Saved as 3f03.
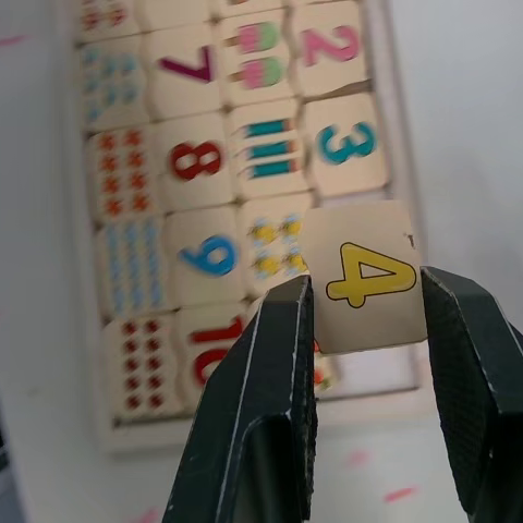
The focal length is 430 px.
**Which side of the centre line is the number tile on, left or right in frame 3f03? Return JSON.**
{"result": "right"}

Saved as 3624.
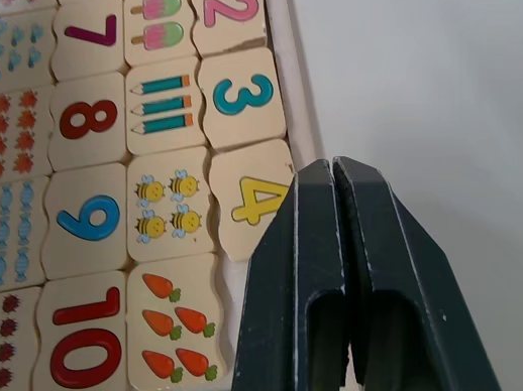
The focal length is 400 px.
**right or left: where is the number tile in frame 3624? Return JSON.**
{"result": "left"}

